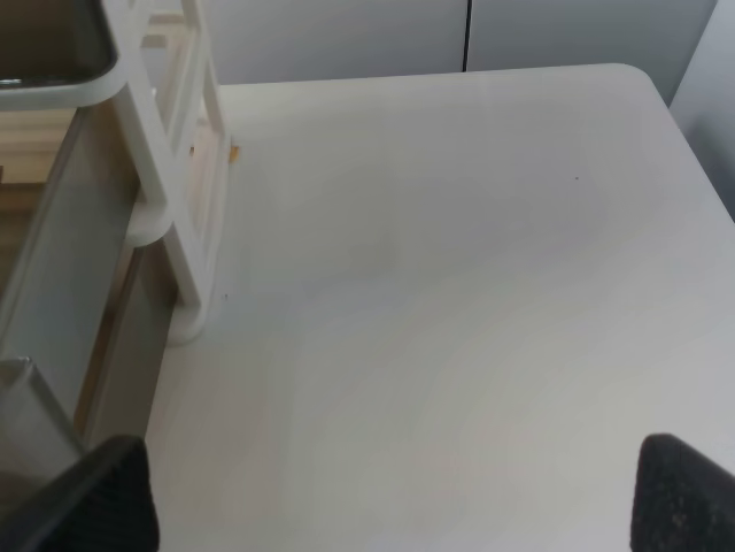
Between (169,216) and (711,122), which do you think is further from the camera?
(711,122)

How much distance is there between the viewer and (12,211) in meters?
0.402

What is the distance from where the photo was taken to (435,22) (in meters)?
0.658

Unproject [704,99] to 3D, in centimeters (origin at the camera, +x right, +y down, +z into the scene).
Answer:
(32.2, -17.1, 68.0)

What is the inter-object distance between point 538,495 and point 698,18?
514 mm

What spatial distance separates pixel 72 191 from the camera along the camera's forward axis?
30.0cm

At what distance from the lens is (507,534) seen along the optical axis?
14.54 inches

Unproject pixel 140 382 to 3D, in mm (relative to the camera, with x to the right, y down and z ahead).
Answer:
(-129, 59, 395)

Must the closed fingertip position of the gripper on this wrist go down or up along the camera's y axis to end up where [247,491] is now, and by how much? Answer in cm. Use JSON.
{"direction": "down", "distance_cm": 8.7}

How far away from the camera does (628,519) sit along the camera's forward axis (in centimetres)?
11.1

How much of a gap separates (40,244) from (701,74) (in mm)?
637

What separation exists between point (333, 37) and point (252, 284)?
0.986ft

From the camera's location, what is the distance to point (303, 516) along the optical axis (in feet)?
1.229

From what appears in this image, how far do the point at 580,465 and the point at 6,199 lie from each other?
0.360 metres

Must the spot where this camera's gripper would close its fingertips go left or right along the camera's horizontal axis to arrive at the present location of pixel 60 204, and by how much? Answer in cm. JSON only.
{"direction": "left", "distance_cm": 12.9}

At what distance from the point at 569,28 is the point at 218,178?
372mm

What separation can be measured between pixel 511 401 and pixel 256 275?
7.45 inches

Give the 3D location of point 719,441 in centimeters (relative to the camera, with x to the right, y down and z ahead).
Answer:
(19.9, 9.4, 40.4)

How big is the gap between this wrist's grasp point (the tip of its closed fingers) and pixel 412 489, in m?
0.279

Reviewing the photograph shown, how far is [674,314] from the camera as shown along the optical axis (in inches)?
18.10

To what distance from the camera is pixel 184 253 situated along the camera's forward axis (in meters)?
0.417

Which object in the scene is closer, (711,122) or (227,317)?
(227,317)

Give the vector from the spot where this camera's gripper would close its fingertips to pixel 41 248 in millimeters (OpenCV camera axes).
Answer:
(-128, -41, 150)

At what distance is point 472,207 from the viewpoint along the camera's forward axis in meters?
0.522
